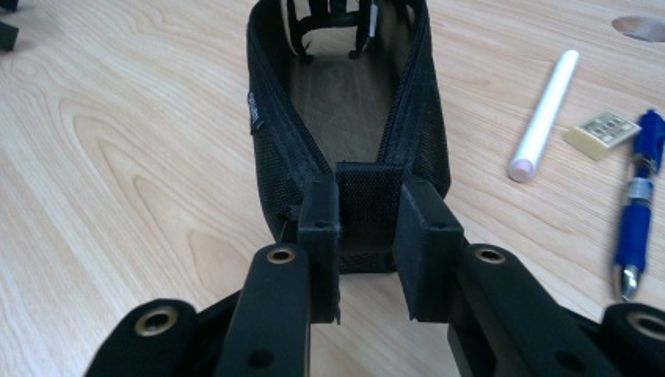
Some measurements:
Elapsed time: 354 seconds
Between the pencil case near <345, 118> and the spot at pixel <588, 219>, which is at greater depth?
Probably the pencil case near <345, 118>.
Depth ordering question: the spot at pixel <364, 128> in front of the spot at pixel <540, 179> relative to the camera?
No.
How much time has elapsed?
The elapsed time is 354 seconds.
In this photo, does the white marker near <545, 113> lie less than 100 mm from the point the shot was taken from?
No.
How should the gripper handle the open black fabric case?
Grip its fabric edge gently but firmly, and keep it upright so that nothing inside spills out.
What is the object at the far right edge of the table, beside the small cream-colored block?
It is a blue pen with a clear section and a silver tip.
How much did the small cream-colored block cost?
Can't tell from the photo.
